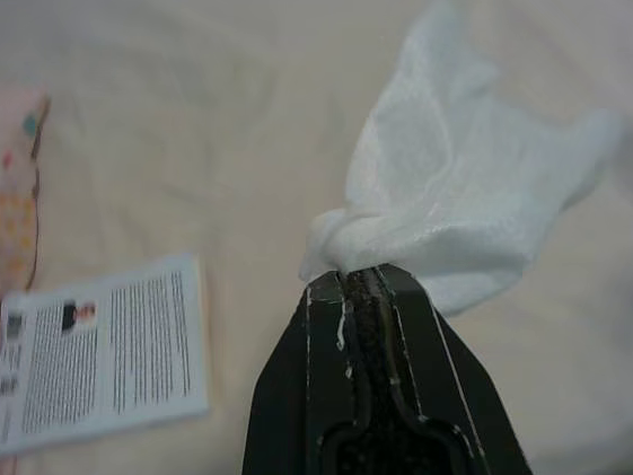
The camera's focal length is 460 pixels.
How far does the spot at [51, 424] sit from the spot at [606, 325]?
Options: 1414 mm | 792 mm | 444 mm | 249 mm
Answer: 444 mm
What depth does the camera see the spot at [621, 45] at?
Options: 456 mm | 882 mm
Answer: 456 mm
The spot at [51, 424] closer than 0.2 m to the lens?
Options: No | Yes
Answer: No
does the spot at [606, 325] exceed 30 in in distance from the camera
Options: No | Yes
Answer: No
